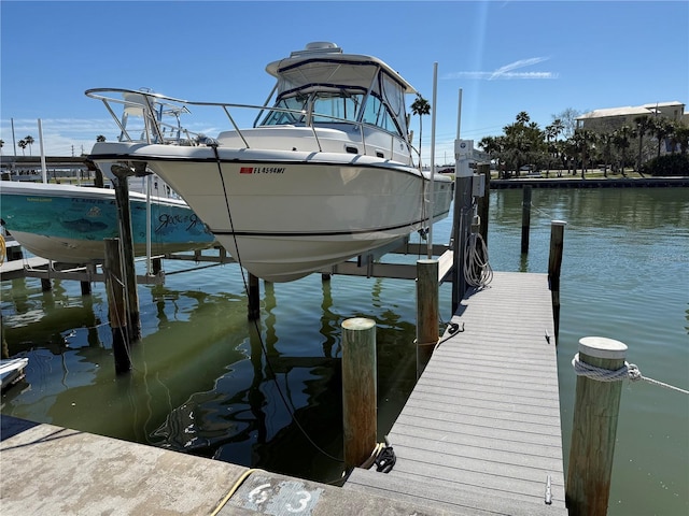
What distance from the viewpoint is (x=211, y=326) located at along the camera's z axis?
31.3ft

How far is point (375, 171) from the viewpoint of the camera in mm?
6414

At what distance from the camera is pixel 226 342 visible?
8.70 metres

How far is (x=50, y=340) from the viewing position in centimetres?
866

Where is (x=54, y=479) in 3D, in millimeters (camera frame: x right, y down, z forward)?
(-1901, 1456, 3074)

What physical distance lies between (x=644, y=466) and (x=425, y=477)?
283 cm

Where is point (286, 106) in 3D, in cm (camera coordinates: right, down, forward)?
(-100, -263, 815)

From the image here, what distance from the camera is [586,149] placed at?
63906mm

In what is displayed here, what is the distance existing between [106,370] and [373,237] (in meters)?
4.68

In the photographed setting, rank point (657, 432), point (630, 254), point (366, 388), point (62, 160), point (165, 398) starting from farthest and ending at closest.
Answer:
point (62, 160) → point (630, 254) → point (165, 398) → point (657, 432) → point (366, 388)

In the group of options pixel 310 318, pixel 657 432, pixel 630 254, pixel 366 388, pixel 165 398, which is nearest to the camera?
pixel 366 388

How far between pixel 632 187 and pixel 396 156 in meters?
51.6

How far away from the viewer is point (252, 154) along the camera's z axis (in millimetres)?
5453

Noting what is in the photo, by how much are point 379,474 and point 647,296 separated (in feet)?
31.7

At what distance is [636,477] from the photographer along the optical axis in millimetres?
4449

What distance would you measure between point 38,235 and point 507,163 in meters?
66.1

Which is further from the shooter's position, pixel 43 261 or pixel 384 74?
pixel 43 261

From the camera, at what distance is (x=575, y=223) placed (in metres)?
24.0

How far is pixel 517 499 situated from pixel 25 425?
372cm

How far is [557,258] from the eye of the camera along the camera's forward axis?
805 cm

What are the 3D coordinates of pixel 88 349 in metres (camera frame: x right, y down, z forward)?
(-4.49, 1.62, 8.24)

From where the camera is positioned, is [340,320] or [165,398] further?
[340,320]

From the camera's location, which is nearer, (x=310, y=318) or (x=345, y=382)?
(x=345, y=382)
